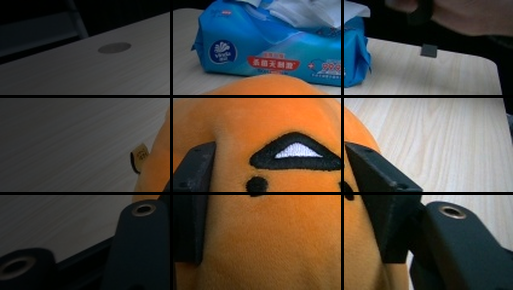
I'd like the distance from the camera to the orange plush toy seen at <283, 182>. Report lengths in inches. About 3.1 inches.
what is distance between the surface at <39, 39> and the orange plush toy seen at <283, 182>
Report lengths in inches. It's about 82.5 inches.
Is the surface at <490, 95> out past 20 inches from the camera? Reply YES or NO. NO
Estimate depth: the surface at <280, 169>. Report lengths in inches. About 3.2 inches.
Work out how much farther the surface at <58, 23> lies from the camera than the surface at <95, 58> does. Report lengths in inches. About 48.1 inches further away.
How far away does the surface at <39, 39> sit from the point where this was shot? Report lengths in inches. The depth is 61.9 inches.
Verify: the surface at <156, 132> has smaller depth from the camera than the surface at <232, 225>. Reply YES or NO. NO
